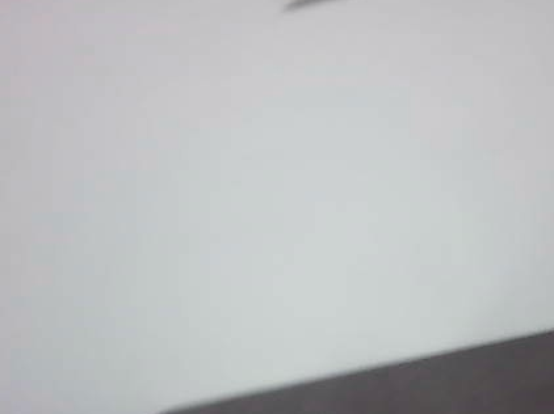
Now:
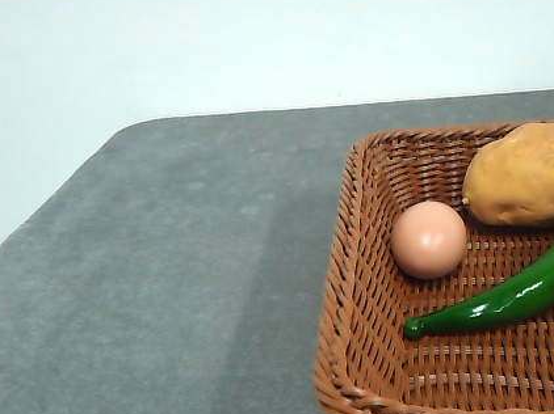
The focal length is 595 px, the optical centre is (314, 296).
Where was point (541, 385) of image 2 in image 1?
out of view
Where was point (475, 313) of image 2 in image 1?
out of view
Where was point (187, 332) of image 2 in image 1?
out of view
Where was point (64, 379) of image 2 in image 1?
out of view
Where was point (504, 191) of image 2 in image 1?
out of view
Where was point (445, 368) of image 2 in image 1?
out of view
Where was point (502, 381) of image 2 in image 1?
out of view
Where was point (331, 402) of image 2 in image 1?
out of view
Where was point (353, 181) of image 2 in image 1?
out of view
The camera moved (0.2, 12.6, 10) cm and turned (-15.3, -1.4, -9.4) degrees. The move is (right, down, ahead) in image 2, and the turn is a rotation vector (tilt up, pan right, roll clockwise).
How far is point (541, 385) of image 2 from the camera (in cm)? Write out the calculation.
Match in image 1: out of view, so can't triangulate
Depth ≈ 27.8 cm
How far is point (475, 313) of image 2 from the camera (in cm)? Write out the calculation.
Match in image 1: out of view, so can't triangulate
Depth ≈ 29.8 cm
